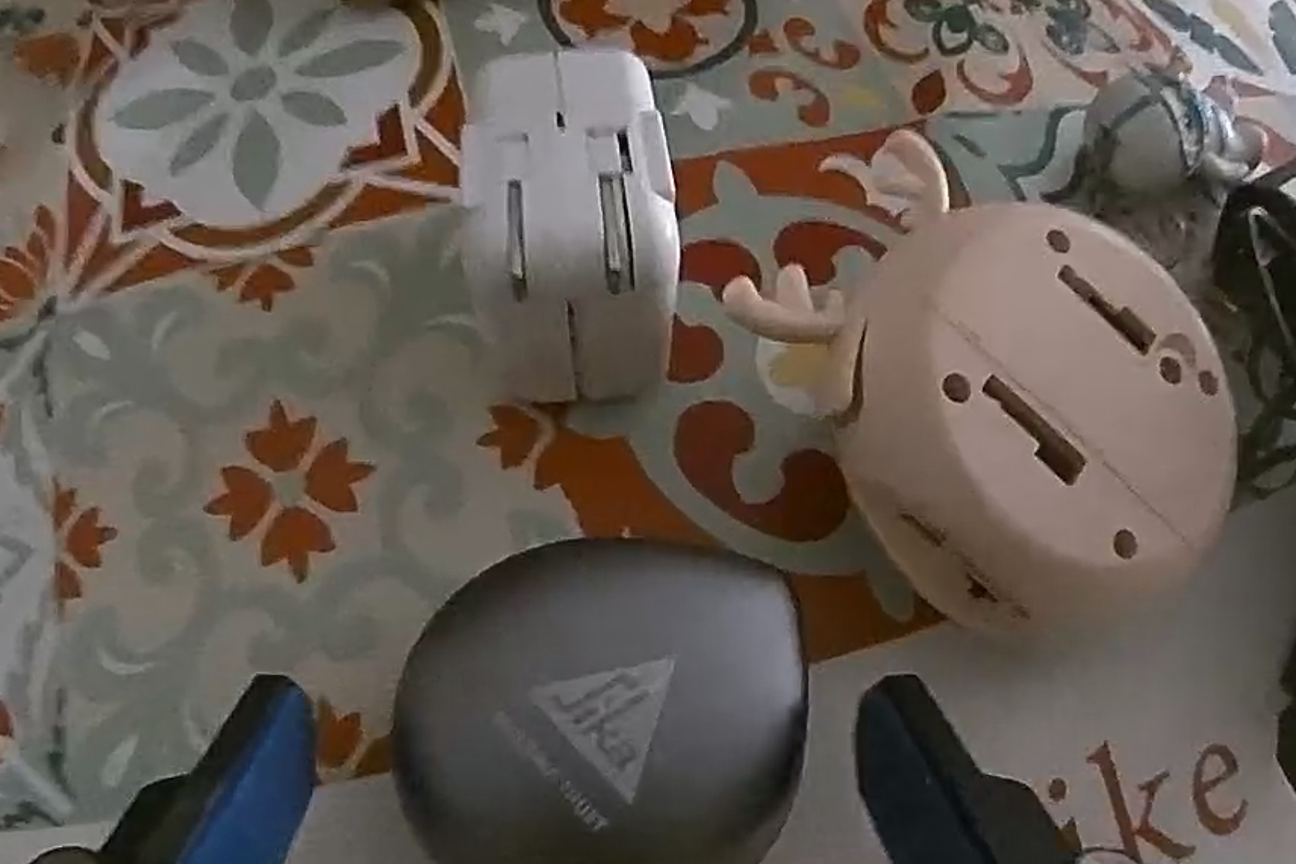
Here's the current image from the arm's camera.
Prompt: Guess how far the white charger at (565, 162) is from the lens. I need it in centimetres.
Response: 12.4 cm

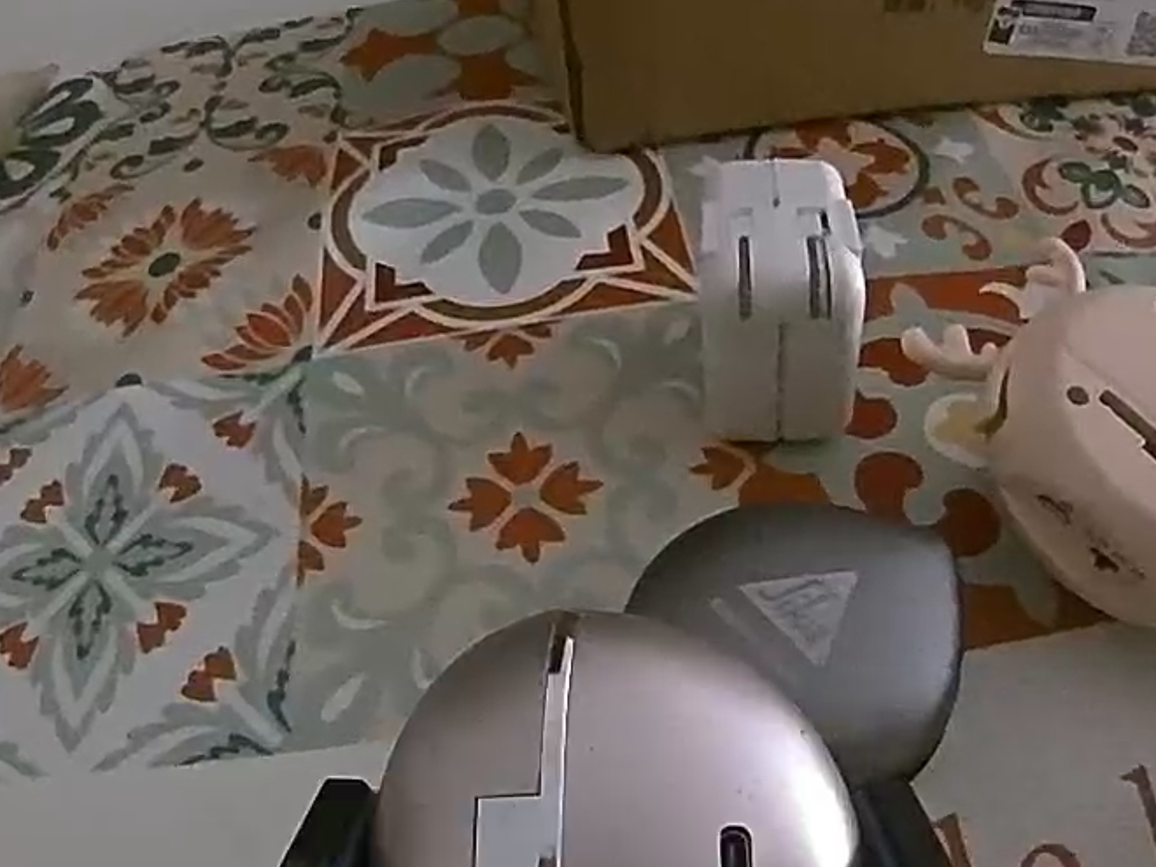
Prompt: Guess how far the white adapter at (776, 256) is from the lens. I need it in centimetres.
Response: 18.7 cm

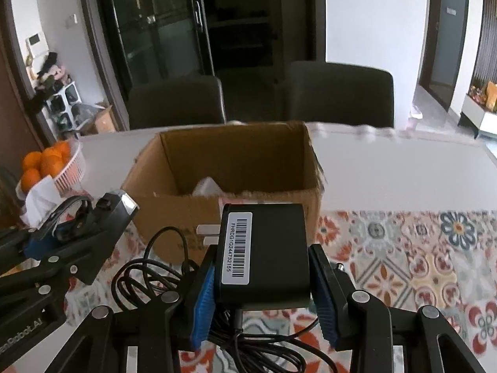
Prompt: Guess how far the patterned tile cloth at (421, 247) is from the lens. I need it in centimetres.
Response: 33.8 cm

